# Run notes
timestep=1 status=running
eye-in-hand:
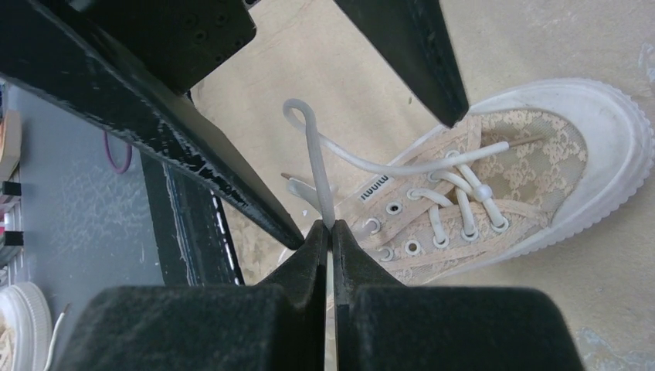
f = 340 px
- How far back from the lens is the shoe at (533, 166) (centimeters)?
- 18.5 cm
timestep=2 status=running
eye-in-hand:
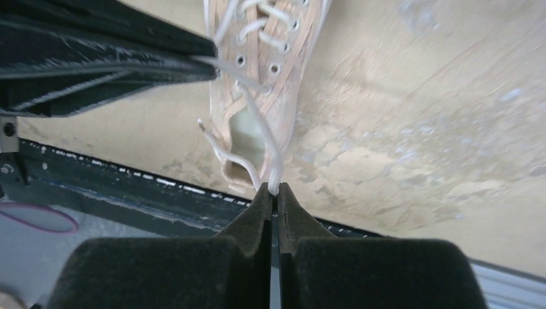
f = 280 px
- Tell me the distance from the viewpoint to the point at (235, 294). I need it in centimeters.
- 4.0 cm
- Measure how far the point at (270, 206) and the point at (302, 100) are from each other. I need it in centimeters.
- 18.4 cm
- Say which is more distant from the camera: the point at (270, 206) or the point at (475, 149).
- the point at (475, 149)
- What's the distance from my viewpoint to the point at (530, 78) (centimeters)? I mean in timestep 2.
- 23.2 cm
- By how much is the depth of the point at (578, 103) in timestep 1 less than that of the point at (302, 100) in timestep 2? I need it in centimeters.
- 10.9 cm
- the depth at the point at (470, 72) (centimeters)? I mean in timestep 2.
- 23.6 cm
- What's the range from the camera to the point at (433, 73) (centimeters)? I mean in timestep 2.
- 24.2 cm
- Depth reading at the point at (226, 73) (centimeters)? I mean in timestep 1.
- 39.1 cm
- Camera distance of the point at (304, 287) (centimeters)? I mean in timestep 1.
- 7.6 cm
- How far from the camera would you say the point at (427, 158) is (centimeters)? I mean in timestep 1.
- 20.4 cm
